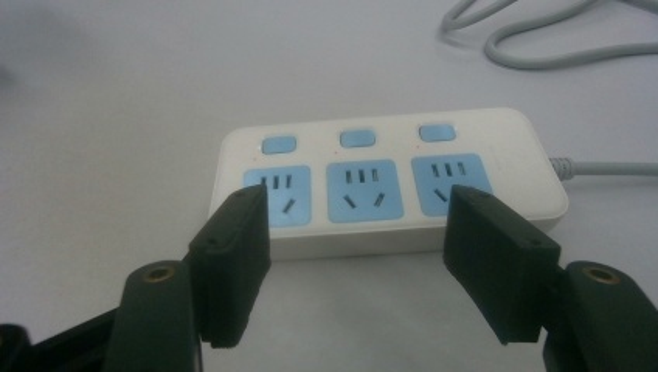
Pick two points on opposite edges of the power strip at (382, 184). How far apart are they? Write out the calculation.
True size ≈ 16.4 cm
Edge pixels: (213, 197), (552, 172)
Size in the image = √((552 - 213)² + (197 - 172)²) = 340 px
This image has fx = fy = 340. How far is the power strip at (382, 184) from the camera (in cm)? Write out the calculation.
Distance from the camera = focal length · true size / size in the image = 340 · 16.4 / 340 = 16.4 cm
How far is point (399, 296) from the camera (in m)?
0.161
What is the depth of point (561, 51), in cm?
25.3
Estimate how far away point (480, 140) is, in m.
0.174
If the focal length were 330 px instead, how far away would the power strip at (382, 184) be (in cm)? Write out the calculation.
Distance from the camera = focal length · true size / size in the image = 330 · 16.4 / 340 = 15.9 cm
